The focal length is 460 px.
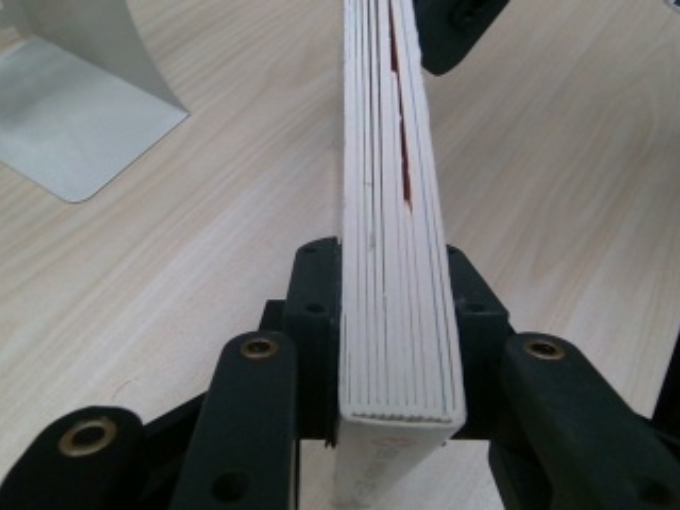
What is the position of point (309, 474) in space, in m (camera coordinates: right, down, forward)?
(-0.012, 0.083, 0.173)

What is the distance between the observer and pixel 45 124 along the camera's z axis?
261 millimetres

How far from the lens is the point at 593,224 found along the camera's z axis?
0.802 feet

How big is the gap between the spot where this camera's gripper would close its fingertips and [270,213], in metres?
0.133

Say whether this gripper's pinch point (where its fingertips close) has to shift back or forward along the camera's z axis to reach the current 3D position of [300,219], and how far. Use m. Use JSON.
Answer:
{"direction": "forward", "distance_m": 0.121}

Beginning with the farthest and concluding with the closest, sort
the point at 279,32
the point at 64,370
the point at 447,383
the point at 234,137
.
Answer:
the point at 279,32 > the point at 234,137 > the point at 64,370 > the point at 447,383

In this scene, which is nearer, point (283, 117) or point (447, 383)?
point (447, 383)

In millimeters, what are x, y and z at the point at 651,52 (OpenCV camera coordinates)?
(225, -147, 332)

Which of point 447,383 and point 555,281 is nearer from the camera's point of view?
point 447,383

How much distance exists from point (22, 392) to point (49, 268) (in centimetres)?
5.7

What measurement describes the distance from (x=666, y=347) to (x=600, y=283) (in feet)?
0.127

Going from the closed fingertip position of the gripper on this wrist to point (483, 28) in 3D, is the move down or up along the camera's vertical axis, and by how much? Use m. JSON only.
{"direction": "up", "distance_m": 0.087}

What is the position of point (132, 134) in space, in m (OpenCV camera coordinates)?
(-0.117, -0.068, 0.259)

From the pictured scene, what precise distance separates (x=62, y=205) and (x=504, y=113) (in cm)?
25.7

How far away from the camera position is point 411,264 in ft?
0.267

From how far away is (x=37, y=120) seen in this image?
26.2 cm

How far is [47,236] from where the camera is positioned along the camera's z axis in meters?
0.221

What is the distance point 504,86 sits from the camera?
30.1cm

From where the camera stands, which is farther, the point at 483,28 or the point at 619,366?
the point at 619,366

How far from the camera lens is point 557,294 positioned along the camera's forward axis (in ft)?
0.723

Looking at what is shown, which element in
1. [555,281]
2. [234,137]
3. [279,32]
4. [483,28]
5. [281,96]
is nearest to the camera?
[483,28]

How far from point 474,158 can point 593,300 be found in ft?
0.327

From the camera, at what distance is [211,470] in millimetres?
51

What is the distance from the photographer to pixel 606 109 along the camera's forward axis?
295 millimetres

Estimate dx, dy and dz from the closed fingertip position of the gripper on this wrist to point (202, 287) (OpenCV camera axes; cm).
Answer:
(-7.2, 0.8, 9.8)

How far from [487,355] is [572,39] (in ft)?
1.115

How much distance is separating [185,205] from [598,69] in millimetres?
289
